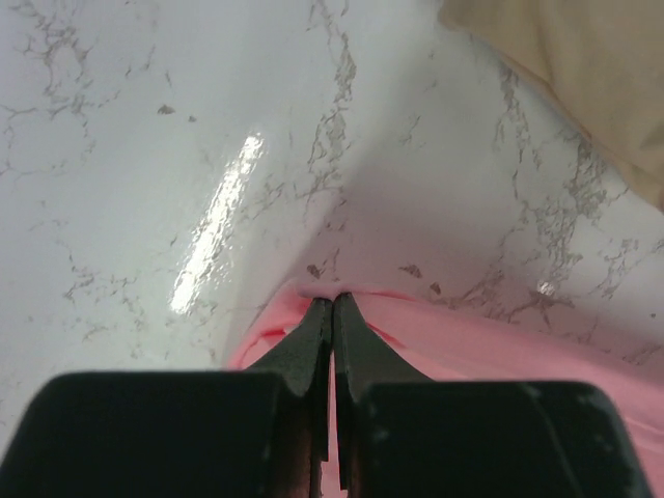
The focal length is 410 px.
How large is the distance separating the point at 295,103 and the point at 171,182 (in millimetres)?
85

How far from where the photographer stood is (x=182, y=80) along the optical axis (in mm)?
222

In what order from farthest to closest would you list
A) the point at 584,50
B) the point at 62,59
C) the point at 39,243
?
the point at 39,243
the point at 62,59
the point at 584,50

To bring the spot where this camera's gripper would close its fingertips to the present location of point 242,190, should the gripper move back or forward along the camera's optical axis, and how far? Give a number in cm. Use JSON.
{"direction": "forward", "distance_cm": 9.1}

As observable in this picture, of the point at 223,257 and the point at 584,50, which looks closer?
the point at 584,50

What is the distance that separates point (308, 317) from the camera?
11.7 cm

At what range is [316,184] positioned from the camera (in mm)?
241

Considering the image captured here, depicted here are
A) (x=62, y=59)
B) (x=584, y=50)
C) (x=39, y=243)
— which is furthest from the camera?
(x=39, y=243)

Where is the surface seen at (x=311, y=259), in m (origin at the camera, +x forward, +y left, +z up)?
(0.253, 0.016, -0.006)

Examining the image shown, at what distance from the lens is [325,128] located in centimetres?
23.3

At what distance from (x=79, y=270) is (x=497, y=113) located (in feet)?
0.881

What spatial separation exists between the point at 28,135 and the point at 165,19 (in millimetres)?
101

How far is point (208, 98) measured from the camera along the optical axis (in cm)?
22.5

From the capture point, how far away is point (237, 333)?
26.4cm

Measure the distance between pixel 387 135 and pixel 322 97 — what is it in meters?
0.043

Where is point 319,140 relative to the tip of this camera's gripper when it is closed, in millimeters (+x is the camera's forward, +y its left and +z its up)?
(85, 9, 82)

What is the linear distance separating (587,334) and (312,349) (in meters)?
0.257

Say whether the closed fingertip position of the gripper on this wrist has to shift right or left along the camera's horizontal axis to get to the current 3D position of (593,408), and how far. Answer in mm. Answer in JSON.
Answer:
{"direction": "right", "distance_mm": 22}

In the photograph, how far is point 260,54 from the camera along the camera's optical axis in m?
0.220

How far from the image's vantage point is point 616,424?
3.2cm

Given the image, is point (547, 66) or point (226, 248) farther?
point (226, 248)

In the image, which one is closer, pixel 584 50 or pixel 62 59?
pixel 584 50

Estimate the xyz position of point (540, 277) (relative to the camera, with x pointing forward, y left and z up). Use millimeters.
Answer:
(263, -132, -18)

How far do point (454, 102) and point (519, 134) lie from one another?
4.4cm

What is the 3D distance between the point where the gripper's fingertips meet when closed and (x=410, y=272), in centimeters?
11.9

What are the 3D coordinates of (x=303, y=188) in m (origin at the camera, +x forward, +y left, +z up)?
(0.241, 0.020, 0.037)

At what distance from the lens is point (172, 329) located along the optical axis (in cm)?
26.2
